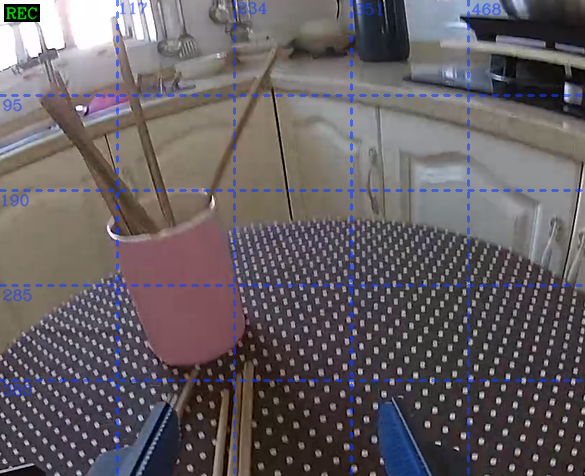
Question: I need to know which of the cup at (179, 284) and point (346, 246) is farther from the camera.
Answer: It's point (346, 246).

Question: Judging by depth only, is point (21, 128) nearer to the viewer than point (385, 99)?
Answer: no

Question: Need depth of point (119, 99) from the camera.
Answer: 1115 millimetres.

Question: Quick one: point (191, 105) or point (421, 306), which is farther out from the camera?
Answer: Point (191, 105), it's more distant.

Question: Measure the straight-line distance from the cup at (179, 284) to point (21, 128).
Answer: Roughly 1330 millimetres in a straight line.

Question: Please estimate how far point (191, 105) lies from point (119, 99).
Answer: Around 267 millimetres.

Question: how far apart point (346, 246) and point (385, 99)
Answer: Roughly 409 millimetres.

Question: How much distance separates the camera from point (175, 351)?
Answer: Approximately 311 millimetres.

